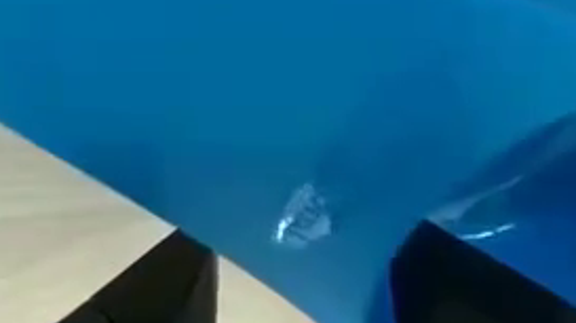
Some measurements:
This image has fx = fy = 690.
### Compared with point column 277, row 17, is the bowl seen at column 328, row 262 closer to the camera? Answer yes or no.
No.

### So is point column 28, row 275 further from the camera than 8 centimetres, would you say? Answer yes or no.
Yes.

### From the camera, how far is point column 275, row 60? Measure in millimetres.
63 millimetres.

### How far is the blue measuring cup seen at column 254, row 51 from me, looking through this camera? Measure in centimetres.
6.2 centimetres.

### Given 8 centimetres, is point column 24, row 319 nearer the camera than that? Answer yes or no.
No.

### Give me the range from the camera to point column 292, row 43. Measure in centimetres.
6.2 centimetres.

